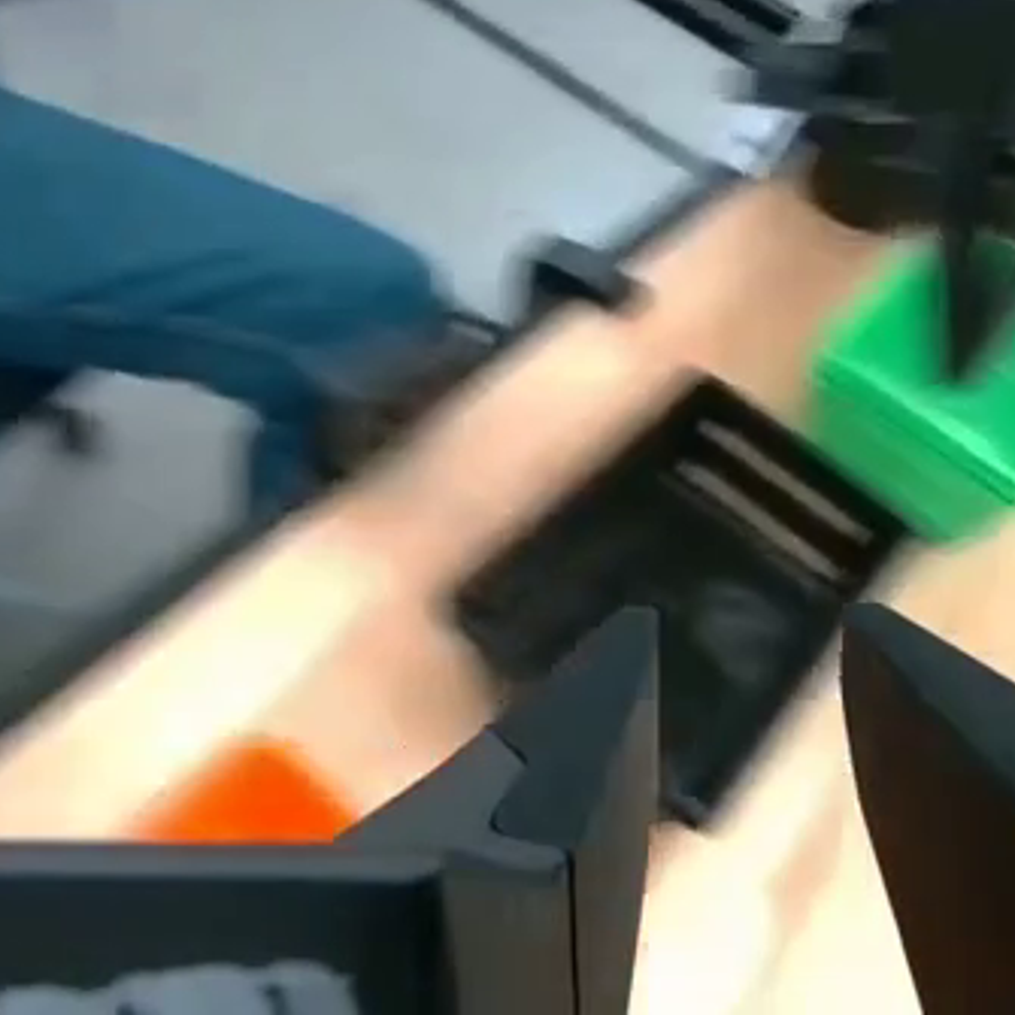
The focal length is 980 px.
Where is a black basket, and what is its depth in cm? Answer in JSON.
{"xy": [719, 531], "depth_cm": 42.4}
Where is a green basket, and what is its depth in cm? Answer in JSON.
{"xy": [955, 449], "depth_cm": 40.2}
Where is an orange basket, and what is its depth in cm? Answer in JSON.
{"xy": [256, 801], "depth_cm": 26.6}
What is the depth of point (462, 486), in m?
0.408
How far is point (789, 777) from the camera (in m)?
0.367
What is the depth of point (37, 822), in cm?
29.5
